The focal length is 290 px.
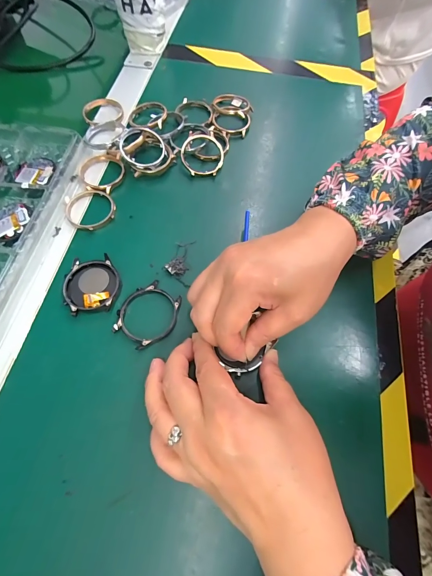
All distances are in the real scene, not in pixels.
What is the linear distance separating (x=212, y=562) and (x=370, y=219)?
0.246 meters

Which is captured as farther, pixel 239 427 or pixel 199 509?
pixel 199 509

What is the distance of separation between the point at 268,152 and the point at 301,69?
175 millimetres

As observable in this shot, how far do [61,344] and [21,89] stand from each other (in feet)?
1.754

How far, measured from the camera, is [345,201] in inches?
8.12

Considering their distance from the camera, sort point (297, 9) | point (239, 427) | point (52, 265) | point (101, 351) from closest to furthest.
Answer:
1. point (239, 427)
2. point (101, 351)
3. point (52, 265)
4. point (297, 9)

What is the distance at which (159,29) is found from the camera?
0.382 m

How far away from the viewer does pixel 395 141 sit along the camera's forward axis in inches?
9.20

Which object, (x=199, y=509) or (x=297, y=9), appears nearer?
(x=199, y=509)

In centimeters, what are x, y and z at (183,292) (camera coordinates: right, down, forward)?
(-2.8, 0.4, 25.6)

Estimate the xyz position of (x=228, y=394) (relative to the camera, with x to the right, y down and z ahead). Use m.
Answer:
(0.008, 0.062, 0.170)

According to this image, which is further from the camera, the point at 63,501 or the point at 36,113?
the point at 36,113

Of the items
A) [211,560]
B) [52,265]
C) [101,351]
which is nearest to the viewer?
[211,560]

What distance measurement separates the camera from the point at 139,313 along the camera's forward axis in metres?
0.249

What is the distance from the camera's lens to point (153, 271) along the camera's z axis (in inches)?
10.40

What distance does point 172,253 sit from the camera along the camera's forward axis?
0.271m

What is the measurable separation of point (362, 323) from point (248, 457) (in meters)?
0.347

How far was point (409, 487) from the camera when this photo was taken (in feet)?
0.652

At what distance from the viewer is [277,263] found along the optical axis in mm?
181

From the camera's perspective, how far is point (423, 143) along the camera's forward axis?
0.735ft

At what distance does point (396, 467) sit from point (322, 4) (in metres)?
0.722

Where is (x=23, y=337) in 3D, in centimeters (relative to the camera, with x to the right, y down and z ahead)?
(-15.4, 3.9, 24.1)

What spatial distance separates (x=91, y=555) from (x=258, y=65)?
537 millimetres
